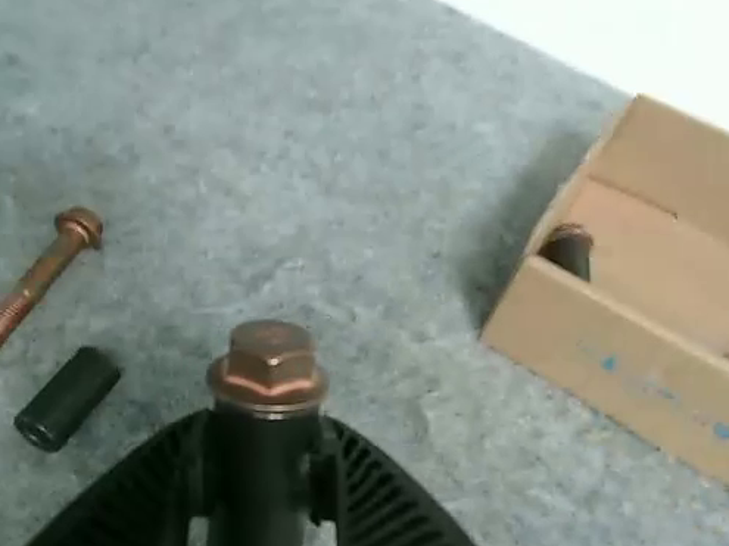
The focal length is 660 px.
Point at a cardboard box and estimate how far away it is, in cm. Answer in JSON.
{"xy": [613, 349], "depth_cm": 23.8}
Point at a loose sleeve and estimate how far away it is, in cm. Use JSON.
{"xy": [67, 396], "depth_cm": 21.9}
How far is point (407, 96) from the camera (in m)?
0.386
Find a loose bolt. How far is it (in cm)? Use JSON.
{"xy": [31, 287], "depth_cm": 25.0}
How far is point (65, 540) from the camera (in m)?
0.087
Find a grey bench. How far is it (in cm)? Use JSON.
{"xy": [327, 128], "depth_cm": 35.5}
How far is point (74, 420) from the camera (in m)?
0.217
